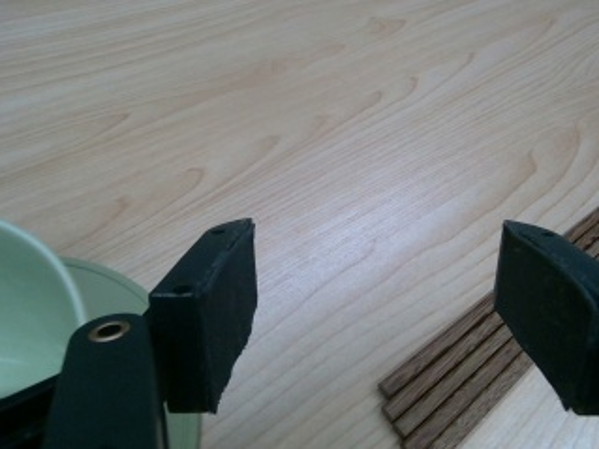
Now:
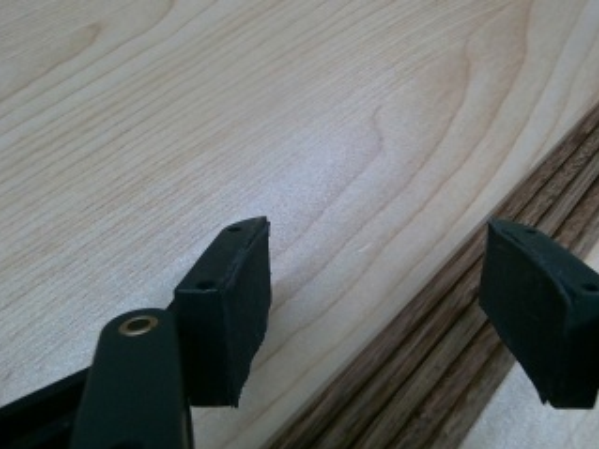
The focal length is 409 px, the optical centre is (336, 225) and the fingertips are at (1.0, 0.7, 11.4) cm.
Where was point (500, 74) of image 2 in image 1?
[597, 141]
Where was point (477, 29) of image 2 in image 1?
[582, 117]
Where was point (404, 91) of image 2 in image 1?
[544, 144]
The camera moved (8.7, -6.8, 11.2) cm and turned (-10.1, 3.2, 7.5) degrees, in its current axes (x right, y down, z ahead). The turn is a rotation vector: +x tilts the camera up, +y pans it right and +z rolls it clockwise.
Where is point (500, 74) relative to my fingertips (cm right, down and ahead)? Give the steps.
In image 1: (597, 141)
Lens distortion: small
With the camera's turn undone = (597, 141) rotated by (10.1, -3.2, -7.5) degrees = (562, 33)
Disparity in x = 562 - 500 = 62 px
Pixels from centre = 562 - 336 = 226 px
Depth = (focal length * move right - pixels from centre * move ahead) / disparity = (409 * 8.7 - 226 * 11.2) / 62 = (3558.3 - 2531.2) / 62 = 1027.1 / 62 = 16.6 cm
Right of the camera = (x - centre x) * depth / focal length = (500 - 336) * 16.6 / 409 = 6.7 cm
Down from the camera = (y - centre y) * depth / focal length = (74 - 225) * 16.6 / 409 = -6.1 cm
From the fingertips = (right, down, depth) - fingertips = (6.7, -6.1, 16.6) - (1.0, 0.7, 11.4) = (5.7, -6.8, 5.2) cm
Is that point where the fingertips would close? no
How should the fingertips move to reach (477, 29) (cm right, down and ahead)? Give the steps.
In image 1: (582, 117)
Lens distortion: small
With the camera's turn undone = (582, 117) rotated by (10.1, -3.2, -7.5) degrees = (547, 8)
Disparity in x = 547 - 477 = 70 px
Pixels from centre = 547 - 336 = 211 px
Depth = (focal length * move right - pixels from centre * move ahead) / disparity = (409 * 8.7 - 211 * 11.2) / 70 = (3558.3 - 2363.2) / 70 = 1195.1 / 70 = 17.1 cm
Right of the camera = (x - centre x) * depth / focal length = (477 - 336) * 17.1 / 409 = 5.9 cm
Down from the camera = (y - centre y) * depth / focal length = (29 - 225) * 17.1 / 409 = -8.2 cm
From the fingertips = (right, down, depth) - fingertips = (5.9, -8.2, 17.1) - (1.0, 0.7, 11.4) = (4.9, -8.9, 5.7) cm
Is that point where the fingertips would close? no
